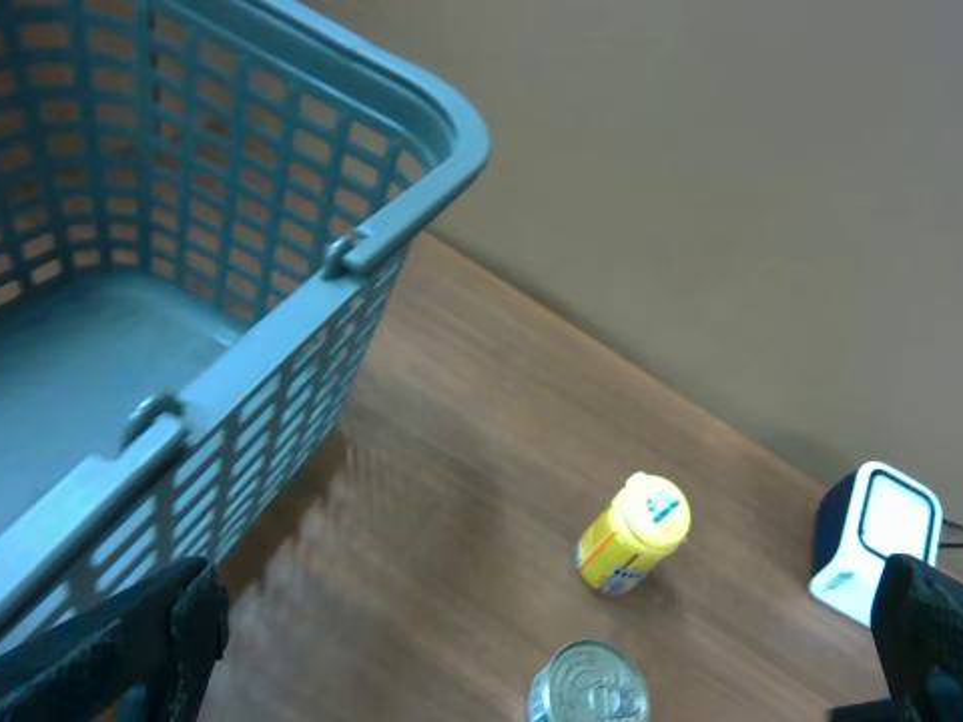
If the end effector travels 59 cm straight along where it's pointed, does it stop short of the yellow can? True or false?
false
Does the end effector need a leftward or rightward shift to align with the yellow can?
right
